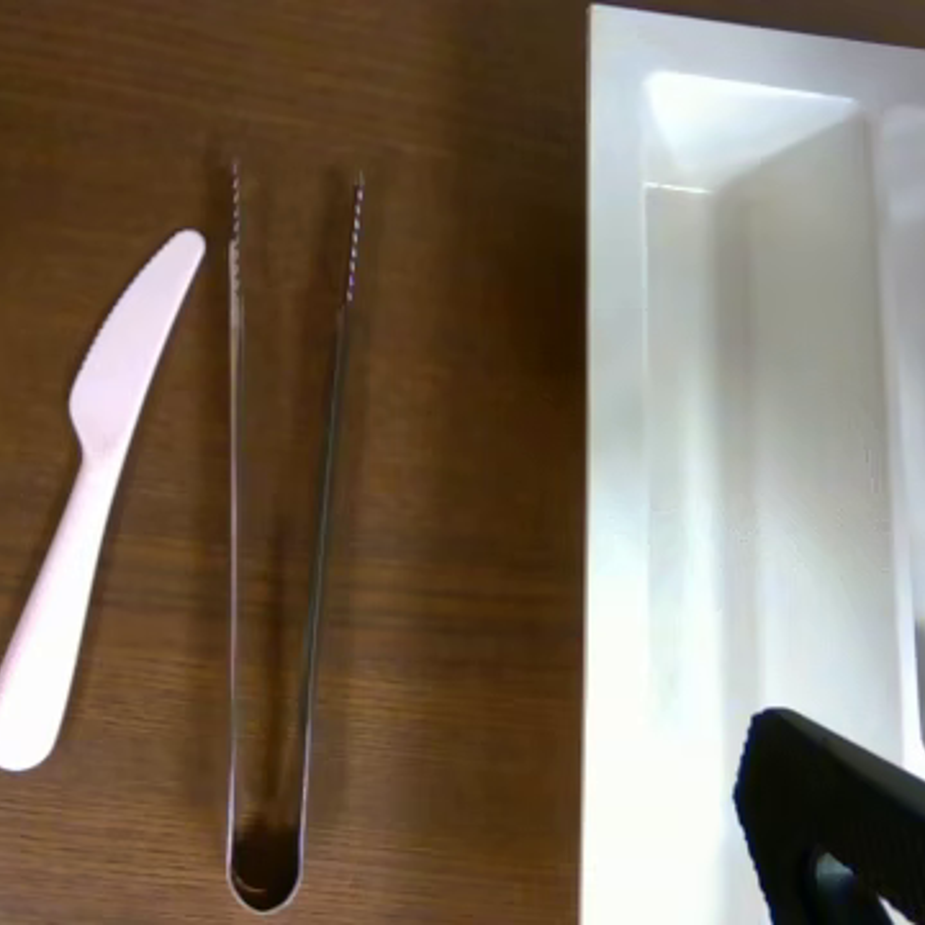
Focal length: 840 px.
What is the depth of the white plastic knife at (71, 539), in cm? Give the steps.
Physical span ~ 16.4 cm
Opposite edges: (3, 765), (159, 249)
Span in pixels = sqrt((159 - 3)**2 + (765 - 249)**2) = 539 px
Distance from the camera = focal length * physical span / span in pixels = 840 * 16.4 / 539 = 25.6 cm
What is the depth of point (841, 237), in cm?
25.7
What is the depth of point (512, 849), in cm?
25.3
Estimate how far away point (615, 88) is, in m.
0.246
